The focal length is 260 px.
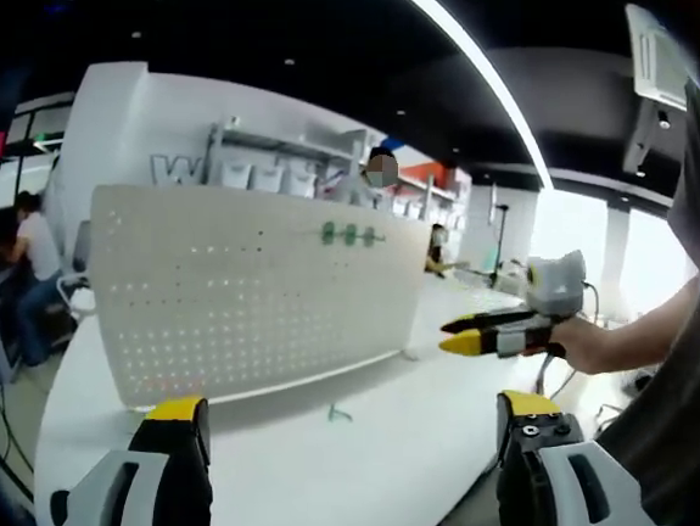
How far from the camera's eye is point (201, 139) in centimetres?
217.5

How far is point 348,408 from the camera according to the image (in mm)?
437

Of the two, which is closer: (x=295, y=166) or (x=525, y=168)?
(x=295, y=166)

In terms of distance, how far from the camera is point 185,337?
0.330 metres

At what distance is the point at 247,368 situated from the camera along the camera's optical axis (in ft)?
1.345

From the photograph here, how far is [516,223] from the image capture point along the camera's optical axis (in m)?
4.775

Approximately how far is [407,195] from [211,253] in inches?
152.07

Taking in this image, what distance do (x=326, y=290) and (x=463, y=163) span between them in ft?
16.591

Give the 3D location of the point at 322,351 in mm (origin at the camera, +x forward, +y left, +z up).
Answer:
(514, 58, -183)

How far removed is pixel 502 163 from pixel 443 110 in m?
2.176

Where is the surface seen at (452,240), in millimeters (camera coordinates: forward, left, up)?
(4845, -2023, 463)

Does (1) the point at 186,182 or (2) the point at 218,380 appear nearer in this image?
(2) the point at 218,380

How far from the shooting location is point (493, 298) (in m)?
1.544

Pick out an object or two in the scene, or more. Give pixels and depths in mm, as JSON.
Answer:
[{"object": "upright plate", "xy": [248, 297], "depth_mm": 390}]

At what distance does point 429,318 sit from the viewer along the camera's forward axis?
102.0 centimetres

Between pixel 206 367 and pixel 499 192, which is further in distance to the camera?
pixel 499 192

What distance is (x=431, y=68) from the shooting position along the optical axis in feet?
6.529

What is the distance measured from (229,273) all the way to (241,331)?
4.05 inches
